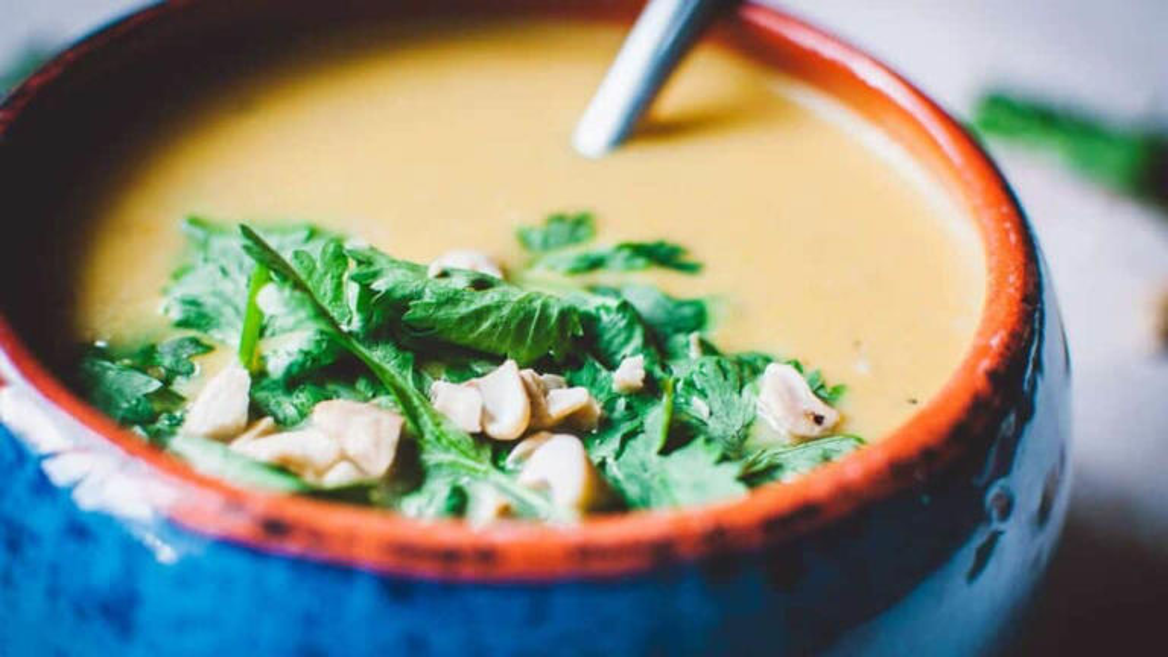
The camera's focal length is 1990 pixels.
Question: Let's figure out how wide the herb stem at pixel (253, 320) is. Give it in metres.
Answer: The estimated width of the herb stem at pixel (253, 320) is 0.002 m.

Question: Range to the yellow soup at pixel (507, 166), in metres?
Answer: Along the camera's viewing axis, the yellow soup at pixel (507, 166) is 0.276 m out.

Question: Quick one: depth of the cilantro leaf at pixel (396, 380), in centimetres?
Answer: The camera is separated from the cilantro leaf at pixel (396, 380) by 21.4 cm.

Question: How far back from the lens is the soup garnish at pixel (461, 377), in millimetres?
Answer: The camera is separated from the soup garnish at pixel (461, 377) by 222 mm.

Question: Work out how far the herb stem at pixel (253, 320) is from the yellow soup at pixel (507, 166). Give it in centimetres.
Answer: Between the herb stem at pixel (253, 320) and the yellow soup at pixel (507, 166), the distance is 6.3 cm.

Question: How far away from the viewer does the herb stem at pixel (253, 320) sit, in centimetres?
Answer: From where the picture was taken, the herb stem at pixel (253, 320) is about 22.3 cm away.

